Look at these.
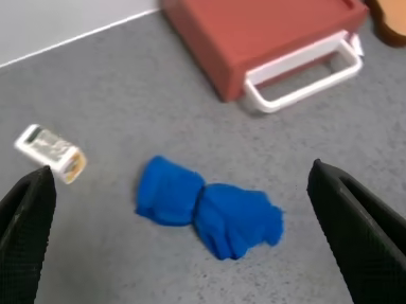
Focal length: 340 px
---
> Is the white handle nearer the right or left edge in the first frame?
right
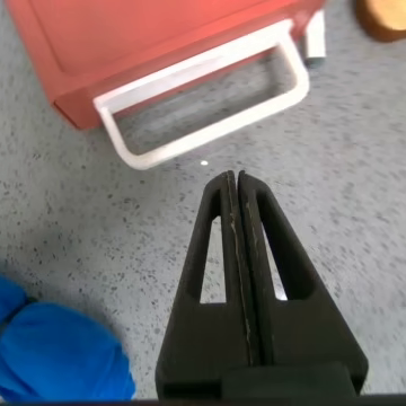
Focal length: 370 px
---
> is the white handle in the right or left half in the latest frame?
right
